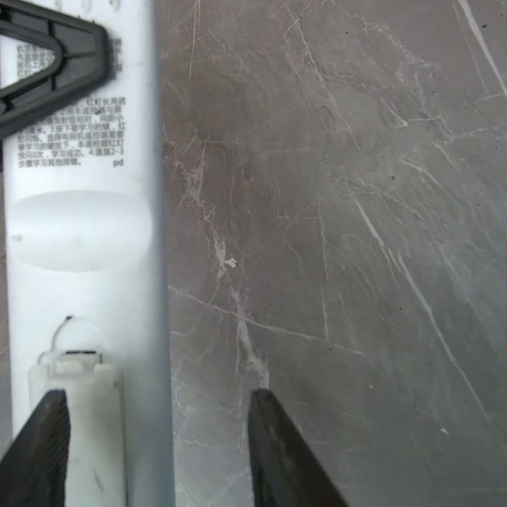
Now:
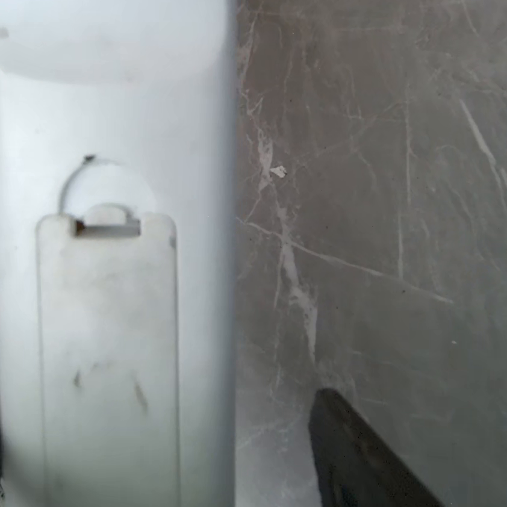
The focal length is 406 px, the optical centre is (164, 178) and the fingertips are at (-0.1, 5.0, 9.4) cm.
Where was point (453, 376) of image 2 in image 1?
[373, 413]
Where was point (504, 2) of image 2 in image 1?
[376, 128]
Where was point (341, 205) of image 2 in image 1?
[279, 285]
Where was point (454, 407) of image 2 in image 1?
[377, 439]
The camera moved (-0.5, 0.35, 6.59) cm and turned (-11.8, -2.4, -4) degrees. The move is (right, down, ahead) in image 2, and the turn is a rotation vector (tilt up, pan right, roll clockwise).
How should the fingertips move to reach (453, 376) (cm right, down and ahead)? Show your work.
Same point in image 1: (373, 413)
Lens distortion: small
Without the rotation = (373, 413) rotated by (11.8, 2.4, 4) degrees = (361, 329)
Disparity in x = 361 - 453 = -92 px
Pixels from centre = 361 - 164 = 197 px
Depth = (focal length · move right - pixels from centre · move ahead) / disparity = (406 · (-0.5) - 197 · 6.59) / (-92) = (-203 - 1298.23) / (-92) = -1501.23 / (-92) = 16.3 cm
Right of the camera ≈ 11.6 cm
Down from the camera ≈ 7.5 cm
From the fingertips = (right, down, depth) - fingertips = (11.6, 7.5, 16.3) - (-0.1, 5.0, 9.4) = (11.7, 2.5, 6.9) cm
Between the fingers? no
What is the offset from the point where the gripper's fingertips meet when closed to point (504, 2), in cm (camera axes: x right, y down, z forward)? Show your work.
Same point in image 1: (376, 128)
Lens distortion: small
Without the rotation = (376, 128) rotated by (11.8, 2.4, 4) degrees = (415, 54)
Disparity in x = 415 - 504 = -89 px
Pixels from centre = 415 - 164 = 251 px
Depth = (focal length · move right - pixels from centre · move ahead) / disparity = (406 · (-0.5) - 251 · 6.59) / (-89) = (-203 - 1654.09) / (-89) = -1857.09 / (-89) = 20.9 cm
Right of the camera ≈ 17.6 cm
Down from the camera ≈ -8.5 cm
From the fingertips = (right, down, depth) - fingertips = (17.6, -8.5, 20.9) - (-0.1, 5.0, 9.4) = (17.7, -13.5, 11.5) cm
Between the fingers? no
